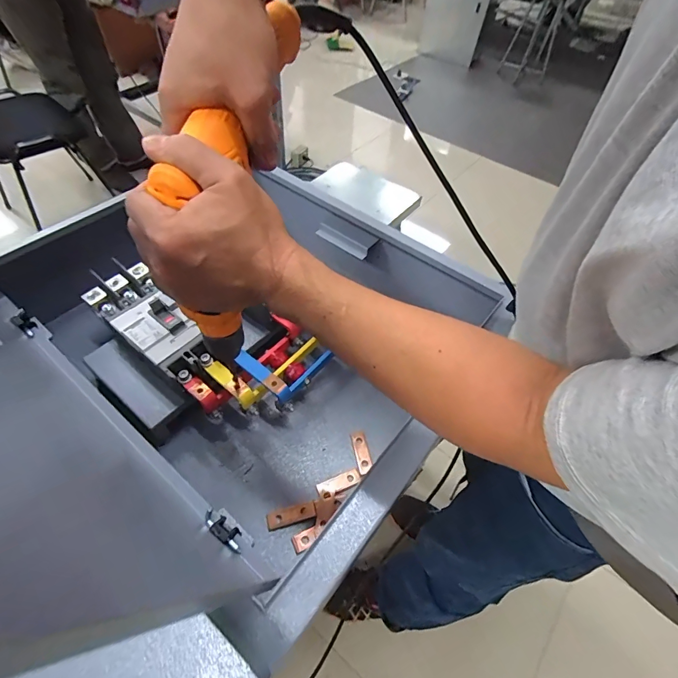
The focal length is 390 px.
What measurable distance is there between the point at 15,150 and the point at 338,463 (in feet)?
5.45

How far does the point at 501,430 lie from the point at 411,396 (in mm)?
60

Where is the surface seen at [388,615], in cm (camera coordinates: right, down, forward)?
(10.7, 59.8, 84.3)

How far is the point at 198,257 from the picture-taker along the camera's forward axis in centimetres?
25.2

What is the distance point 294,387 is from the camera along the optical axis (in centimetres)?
53.9

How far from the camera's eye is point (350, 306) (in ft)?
0.88

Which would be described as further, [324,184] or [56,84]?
[56,84]

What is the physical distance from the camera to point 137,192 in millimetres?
259

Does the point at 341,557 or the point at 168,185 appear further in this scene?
the point at 341,557

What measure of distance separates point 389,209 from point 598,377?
48.67 inches

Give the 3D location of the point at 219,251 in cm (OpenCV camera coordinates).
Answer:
(-7.9, -5.7, 25.6)

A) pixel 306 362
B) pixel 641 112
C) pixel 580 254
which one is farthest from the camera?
pixel 306 362

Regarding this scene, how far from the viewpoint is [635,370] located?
0.614ft

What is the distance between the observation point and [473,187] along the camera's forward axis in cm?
234.8

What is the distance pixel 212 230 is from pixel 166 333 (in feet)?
1.01

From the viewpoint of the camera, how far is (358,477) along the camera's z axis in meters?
0.52

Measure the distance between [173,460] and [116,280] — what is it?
10.93 inches

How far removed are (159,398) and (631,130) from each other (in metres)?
0.54

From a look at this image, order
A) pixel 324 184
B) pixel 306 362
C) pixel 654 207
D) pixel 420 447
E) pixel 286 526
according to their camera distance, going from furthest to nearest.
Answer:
pixel 324 184 → pixel 306 362 → pixel 286 526 → pixel 420 447 → pixel 654 207

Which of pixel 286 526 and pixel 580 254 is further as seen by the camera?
pixel 286 526

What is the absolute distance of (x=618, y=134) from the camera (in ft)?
0.69

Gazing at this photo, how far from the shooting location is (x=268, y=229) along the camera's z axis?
0.877 feet

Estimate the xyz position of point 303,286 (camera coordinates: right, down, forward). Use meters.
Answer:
(-0.024, -0.037, 0.270)
